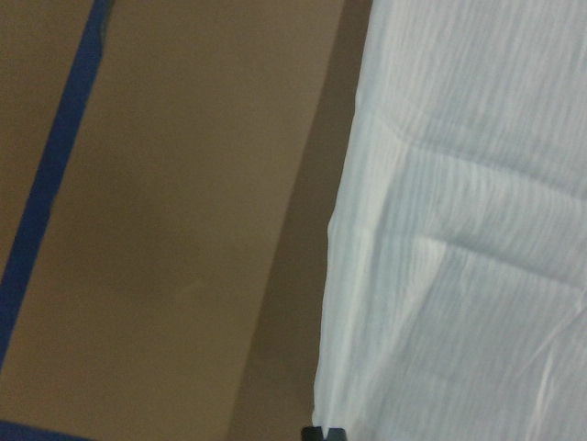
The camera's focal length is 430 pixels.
> How far does the spot at pixel (x=31, y=333) lie from the point of view of this shot?
[1] 17.1 cm
[2] 34.3 cm
[3] 68.9 cm
[4] 8.5 cm
[1]
> Depth of the spot at pixel (x=56, y=267) from the viewer?
[1] 33.6 cm
[2] 8.8 cm
[3] 17.2 cm
[3]
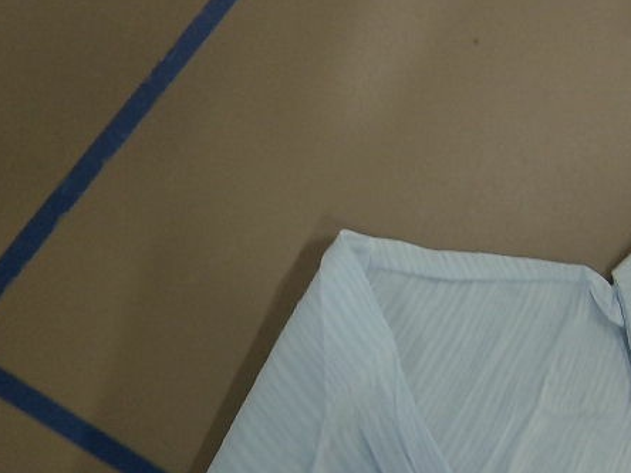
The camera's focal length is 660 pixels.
> How far does the spot at pixel (x=313, y=399) lie from the point of view of this shot?
[1] 46.3 cm
[2] 68.3 cm
[3] 31.3 cm
[3]
> Depth of the spot at pixel (x=628, y=189) from the viewer?
[1] 40.3 cm
[2] 9.4 cm
[3] 83.7 cm
[4] 19.4 cm
[1]
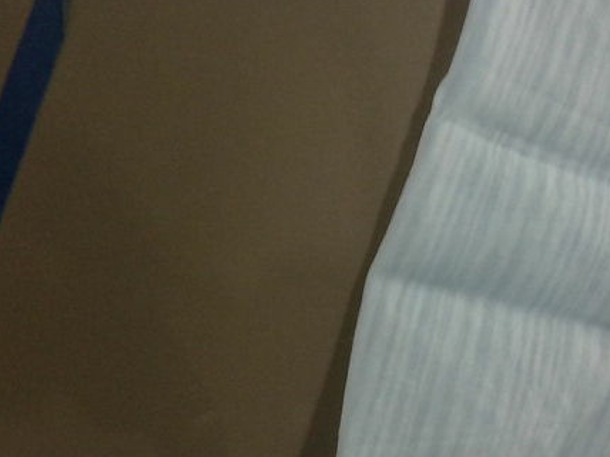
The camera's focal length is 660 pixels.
> How far does the spot at pixel (x=163, y=424) lie from the point of view of this shot?
[1] 23.5 cm
[2] 16.8 cm
[2]
> Depth of the spot at pixel (x=34, y=368) from the viewer?
[1] 16.5 cm
[2] 26.4 cm
[1]
